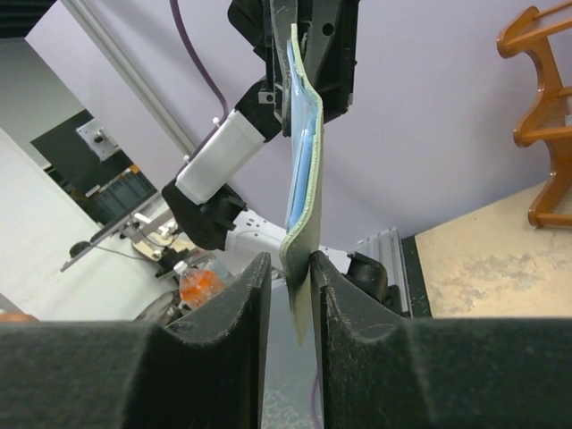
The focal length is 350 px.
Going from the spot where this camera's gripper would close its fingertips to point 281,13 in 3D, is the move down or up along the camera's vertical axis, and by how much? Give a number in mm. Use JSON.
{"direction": "up", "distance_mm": 161}

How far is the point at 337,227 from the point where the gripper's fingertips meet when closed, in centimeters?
72.6

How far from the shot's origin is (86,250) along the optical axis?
3.816 feet

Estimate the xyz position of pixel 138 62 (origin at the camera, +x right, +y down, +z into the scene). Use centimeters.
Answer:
(-31.8, -32.6, 72.2)

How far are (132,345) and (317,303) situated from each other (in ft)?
0.279

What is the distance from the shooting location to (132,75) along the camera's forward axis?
717 mm

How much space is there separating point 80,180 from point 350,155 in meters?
0.887

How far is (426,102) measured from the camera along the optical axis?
0.676 metres

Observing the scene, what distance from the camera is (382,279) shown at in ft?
1.822

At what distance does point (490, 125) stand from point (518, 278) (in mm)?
308

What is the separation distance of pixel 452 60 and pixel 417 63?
61mm

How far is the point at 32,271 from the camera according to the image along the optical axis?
7.996 feet

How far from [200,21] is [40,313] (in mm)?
2504

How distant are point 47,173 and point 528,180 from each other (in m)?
3.240

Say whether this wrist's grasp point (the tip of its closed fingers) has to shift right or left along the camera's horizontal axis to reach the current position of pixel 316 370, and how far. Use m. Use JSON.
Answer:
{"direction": "right", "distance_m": 0.046}

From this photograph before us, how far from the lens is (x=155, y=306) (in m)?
1.838

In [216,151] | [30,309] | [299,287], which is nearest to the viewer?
[299,287]

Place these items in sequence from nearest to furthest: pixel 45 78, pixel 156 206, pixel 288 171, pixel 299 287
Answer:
pixel 299 287 → pixel 288 171 → pixel 156 206 → pixel 45 78

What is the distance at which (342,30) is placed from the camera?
0.261m

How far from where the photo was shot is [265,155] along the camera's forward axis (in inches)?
31.15

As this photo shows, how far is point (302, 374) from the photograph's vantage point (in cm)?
64.0

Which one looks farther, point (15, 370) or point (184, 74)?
point (184, 74)

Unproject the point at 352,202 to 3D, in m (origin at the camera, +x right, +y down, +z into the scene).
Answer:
(0.141, -0.039, 0.821)

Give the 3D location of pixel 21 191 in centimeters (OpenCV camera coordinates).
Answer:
(-201.3, -20.5, 258.2)

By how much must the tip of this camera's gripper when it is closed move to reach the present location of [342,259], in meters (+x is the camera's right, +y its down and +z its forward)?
(0.081, 0.048, 0.406)

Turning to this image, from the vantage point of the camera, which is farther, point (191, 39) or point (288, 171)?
point (288, 171)

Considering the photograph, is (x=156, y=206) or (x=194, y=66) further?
(x=156, y=206)
